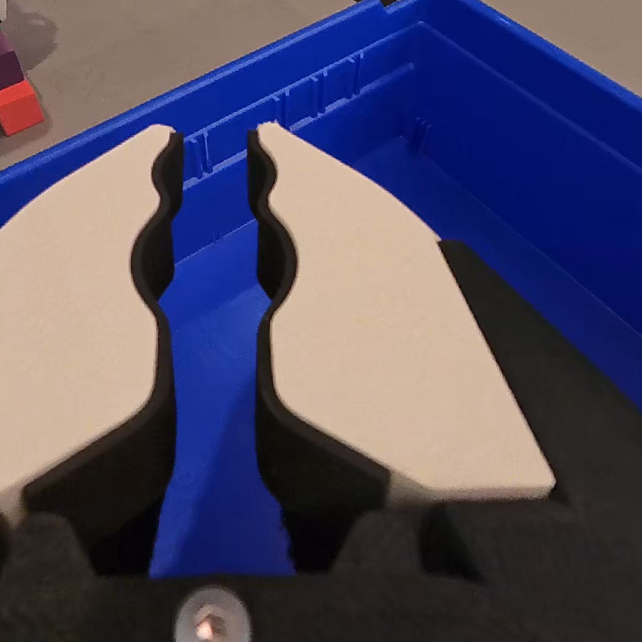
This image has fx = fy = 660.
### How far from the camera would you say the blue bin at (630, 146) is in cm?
28.3

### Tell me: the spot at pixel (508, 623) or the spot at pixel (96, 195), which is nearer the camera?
spot at pixel (508, 623)

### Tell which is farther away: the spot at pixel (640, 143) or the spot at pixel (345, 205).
spot at pixel (640, 143)

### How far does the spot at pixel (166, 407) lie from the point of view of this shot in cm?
7.6

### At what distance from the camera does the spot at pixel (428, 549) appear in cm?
7.2

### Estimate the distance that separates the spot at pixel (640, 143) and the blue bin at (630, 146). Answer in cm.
0.5

